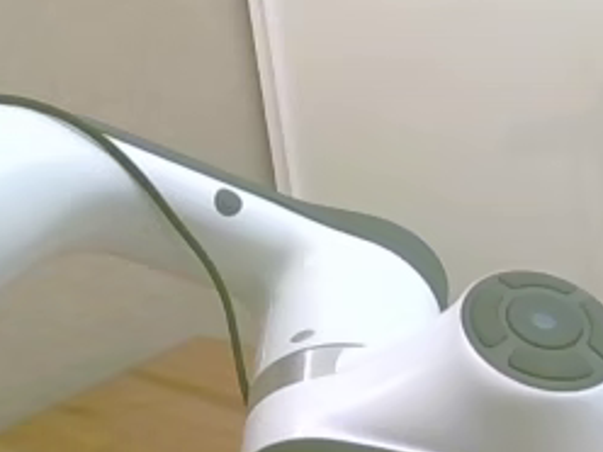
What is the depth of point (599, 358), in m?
0.384
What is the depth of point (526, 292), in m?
0.405
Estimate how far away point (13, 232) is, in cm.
36.9
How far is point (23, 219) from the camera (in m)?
0.374
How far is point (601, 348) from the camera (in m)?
0.387
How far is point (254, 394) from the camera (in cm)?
44.6
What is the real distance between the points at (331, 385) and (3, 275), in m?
0.143
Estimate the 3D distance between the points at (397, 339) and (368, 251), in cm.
7.7
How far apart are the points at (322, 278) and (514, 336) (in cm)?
11.7
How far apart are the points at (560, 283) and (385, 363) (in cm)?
8.3
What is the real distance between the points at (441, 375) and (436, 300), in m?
0.103
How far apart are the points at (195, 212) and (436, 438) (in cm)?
15.7
